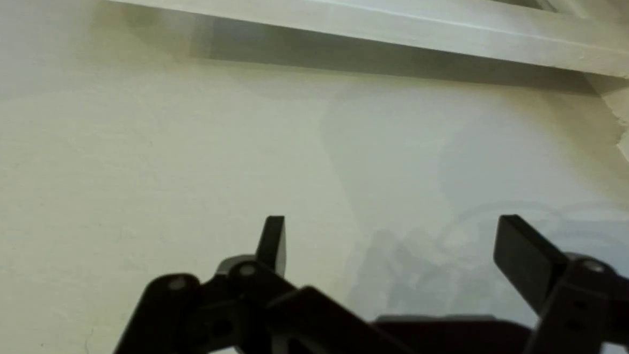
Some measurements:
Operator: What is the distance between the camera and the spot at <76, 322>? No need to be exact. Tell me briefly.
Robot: Its depth is about 0.22m.
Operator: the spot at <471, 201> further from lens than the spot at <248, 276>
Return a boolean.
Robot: true
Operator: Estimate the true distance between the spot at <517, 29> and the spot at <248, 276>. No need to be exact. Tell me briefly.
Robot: Looks like 0.32m.
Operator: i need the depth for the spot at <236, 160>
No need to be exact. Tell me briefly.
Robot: About 0.30m from the camera.
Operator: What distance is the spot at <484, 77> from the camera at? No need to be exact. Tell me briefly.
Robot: It's 0.42m away.
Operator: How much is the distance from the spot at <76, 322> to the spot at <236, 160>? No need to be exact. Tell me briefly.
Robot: ~0.14m
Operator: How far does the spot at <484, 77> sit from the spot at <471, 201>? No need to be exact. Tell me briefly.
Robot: 0.17m or so.
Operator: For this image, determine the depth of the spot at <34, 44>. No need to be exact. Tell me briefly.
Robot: Somewhere near 0.35m.
